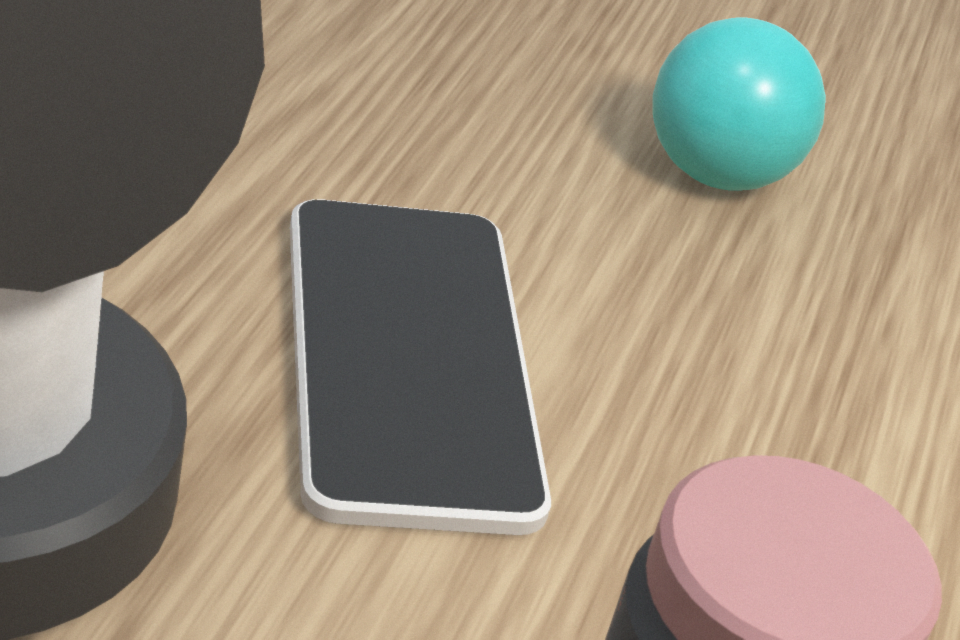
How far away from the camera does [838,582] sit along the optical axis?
14.07 inches

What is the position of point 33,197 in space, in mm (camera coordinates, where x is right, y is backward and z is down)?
(-90, -383, -25)

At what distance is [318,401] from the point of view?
21.01 inches

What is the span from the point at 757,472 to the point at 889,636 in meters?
0.045

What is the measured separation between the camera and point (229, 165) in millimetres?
631

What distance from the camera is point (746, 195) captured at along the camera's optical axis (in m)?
0.678

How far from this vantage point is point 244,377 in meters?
0.548

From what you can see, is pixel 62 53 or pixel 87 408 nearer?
pixel 62 53

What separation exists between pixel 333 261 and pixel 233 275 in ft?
0.102

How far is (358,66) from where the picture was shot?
0.696m

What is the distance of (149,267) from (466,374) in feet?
0.345

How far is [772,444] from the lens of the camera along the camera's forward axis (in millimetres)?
570

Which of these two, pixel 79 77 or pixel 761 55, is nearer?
pixel 79 77

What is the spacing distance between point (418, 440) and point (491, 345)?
5.2 cm

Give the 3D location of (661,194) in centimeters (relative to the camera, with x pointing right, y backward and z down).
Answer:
(6.4, -66.7, -4.4)

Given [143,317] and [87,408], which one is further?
[143,317]

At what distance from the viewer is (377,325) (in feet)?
1.855
